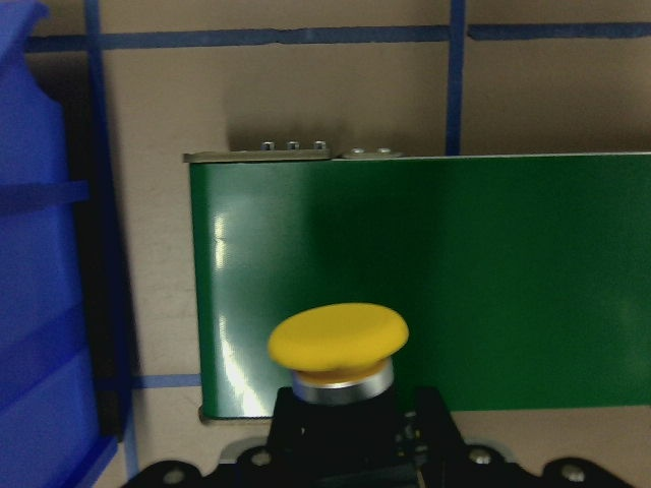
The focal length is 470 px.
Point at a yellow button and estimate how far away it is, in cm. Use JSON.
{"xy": [342, 338], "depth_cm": 13.2}
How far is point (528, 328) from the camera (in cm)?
27.2
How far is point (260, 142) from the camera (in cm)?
32.3
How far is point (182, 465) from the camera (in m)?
0.108
